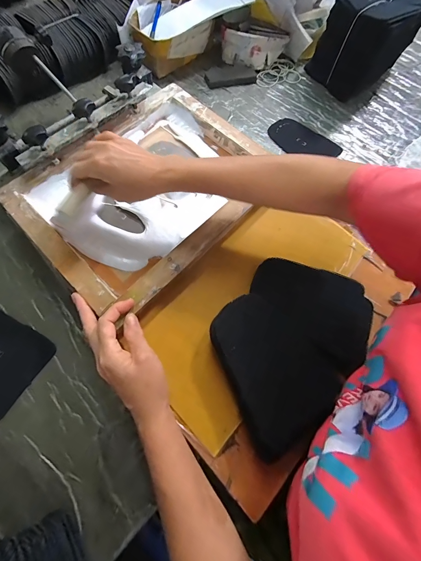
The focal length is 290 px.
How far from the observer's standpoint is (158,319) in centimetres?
39.2

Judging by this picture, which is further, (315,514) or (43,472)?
(43,472)

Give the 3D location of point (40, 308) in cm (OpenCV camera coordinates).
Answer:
(-25.5, 3.2, 42.1)

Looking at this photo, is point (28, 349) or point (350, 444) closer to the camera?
point (350, 444)

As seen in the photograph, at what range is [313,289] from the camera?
0.396 meters

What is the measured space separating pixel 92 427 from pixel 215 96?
2.053ft

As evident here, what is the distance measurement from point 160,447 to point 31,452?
0.182 m

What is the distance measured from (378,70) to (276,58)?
0.732 feet

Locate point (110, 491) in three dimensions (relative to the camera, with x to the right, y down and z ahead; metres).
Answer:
(-0.119, 0.226, 0.380)

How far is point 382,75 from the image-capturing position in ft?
1.928

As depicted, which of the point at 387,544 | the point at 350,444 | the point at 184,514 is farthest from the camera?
the point at 184,514

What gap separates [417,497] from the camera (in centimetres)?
19.5

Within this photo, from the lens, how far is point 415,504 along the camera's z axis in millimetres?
194

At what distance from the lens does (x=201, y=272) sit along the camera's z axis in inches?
16.02

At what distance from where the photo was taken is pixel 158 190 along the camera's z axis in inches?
12.41

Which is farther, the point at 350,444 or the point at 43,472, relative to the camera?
the point at 43,472

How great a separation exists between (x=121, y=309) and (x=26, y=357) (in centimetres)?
17.3

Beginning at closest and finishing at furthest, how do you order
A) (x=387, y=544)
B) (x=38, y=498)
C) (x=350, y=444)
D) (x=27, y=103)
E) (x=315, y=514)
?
(x=387, y=544)
(x=315, y=514)
(x=350, y=444)
(x=38, y=498)
(x=27, y=103)

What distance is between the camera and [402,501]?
0.653ft

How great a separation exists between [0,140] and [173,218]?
10.89 inches

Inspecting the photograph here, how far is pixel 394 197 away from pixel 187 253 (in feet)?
0.768

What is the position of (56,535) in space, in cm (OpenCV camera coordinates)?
(-14.7, 22.4, 31.4)

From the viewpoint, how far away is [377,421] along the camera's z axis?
235mm
